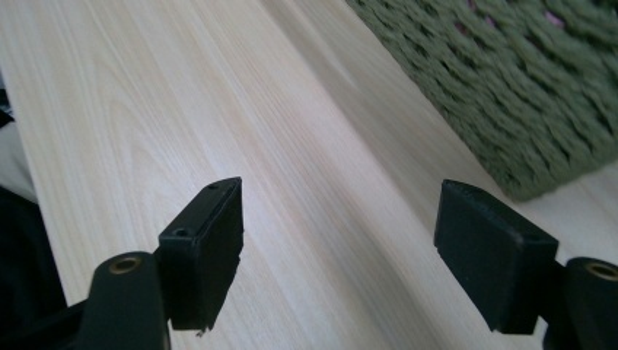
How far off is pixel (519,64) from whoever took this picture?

approx. 10.4 centimeters

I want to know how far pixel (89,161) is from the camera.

approx. 19.8 centimeters

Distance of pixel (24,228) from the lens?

approx. 27.8 centimeters

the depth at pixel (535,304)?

approx. 6.7 centimeters

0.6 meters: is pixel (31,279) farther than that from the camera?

no

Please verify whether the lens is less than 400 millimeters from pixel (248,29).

yes

